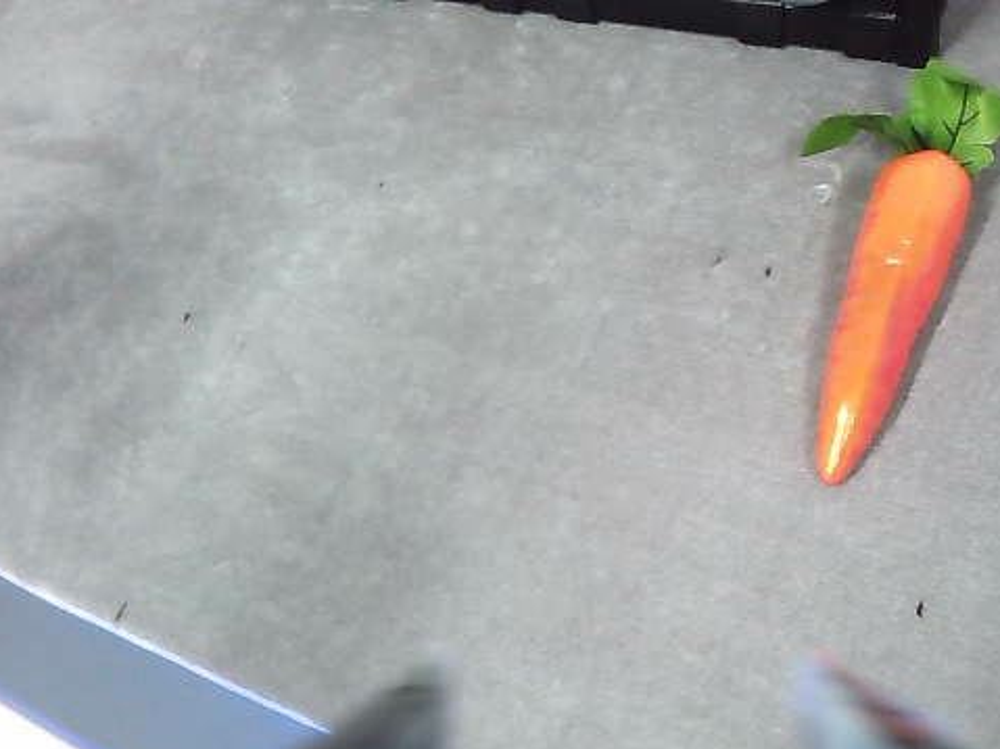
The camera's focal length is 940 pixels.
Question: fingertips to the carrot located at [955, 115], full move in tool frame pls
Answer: Right: 5.3 inches, up: 3.1 inches and forward: 12.0 inches.

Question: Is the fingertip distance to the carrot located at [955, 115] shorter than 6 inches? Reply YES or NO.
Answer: NO.

